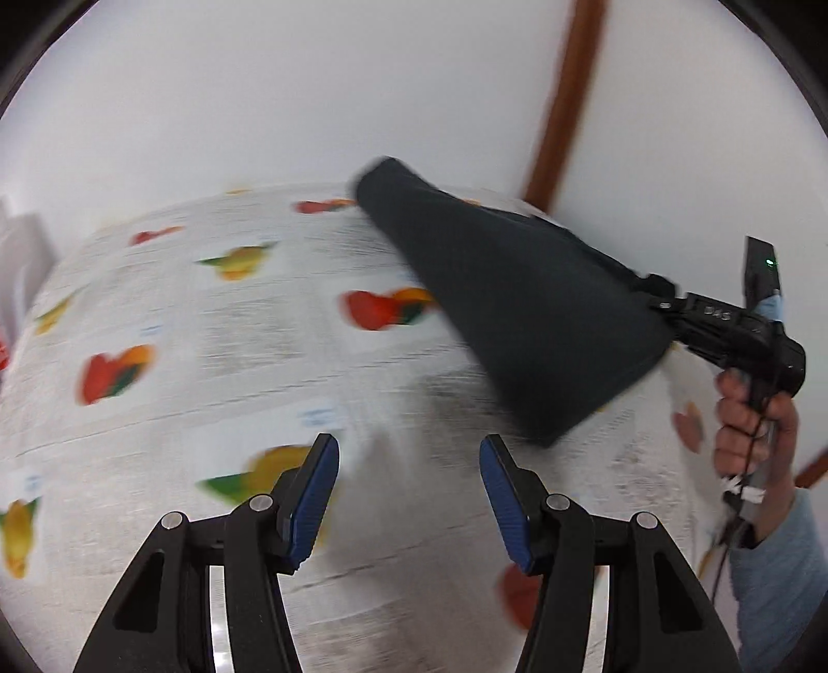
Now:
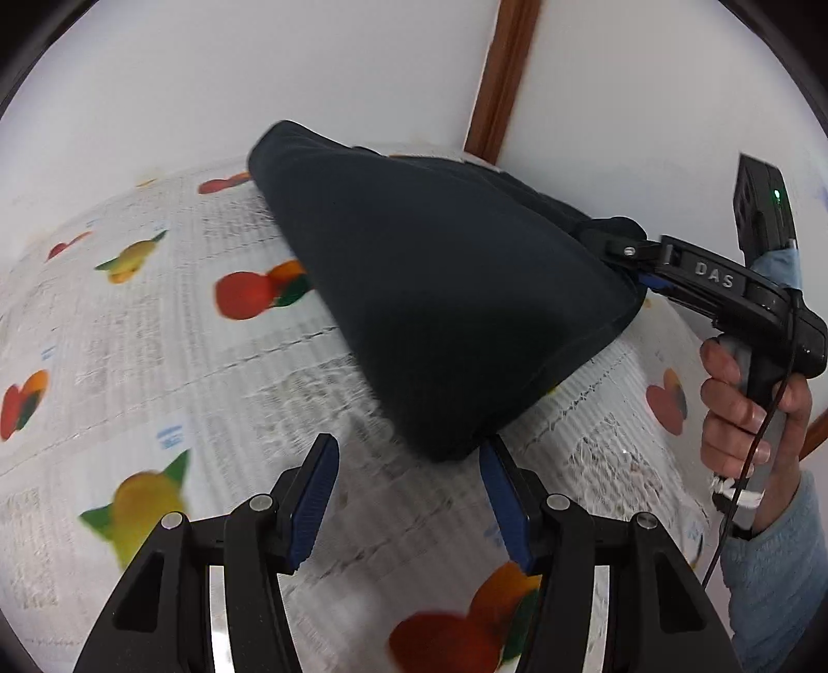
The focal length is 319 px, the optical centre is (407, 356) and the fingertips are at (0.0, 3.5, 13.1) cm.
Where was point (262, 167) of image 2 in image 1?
[374, 202]
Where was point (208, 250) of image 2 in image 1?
[323, 266]
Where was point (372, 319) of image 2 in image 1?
[479, 341]
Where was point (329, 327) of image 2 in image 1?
[453, 346]
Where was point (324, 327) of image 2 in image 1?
[448, 345]
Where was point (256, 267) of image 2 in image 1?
[375, 289]
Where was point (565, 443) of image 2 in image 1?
[606, 454]
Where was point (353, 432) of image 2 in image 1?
[475, 425]
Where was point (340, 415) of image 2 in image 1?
[467, 412]
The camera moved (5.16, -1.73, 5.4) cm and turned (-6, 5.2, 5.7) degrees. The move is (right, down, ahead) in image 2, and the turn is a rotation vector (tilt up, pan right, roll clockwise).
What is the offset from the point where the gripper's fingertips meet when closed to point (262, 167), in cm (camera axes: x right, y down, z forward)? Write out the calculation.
Same point in image 1: (374, 202)
Lens distortion: too large to triangulate
Depth ≈ 23.2 cm
Right of the camera ≈ -13.4 cm
Down from the camera ≈ -17.3 cm
From the fingertips = (right, down, depth) - fingertips = (-13.4, -17.3, 23.2) - (0.0, 3.5, 13.1) = (-13.4, -20.8, 10.1) cm
Between the fingers? no
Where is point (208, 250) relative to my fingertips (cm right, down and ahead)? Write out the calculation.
Same point in image 1: (323, 266)
Lens distortion: too large to triangulate
Depth ≈ 21.9 cm
Right of the camera ≈ -16.8 cm
Down from the camera ≈ -9.0 cm
From the fingertips = (right, down, depth) - fingertips = (-16.8, -9.0, 21.9) - (0.0, 3.5, 13.1) = (-16.8, -12.5, 8.8) cm
Between the fingers? no
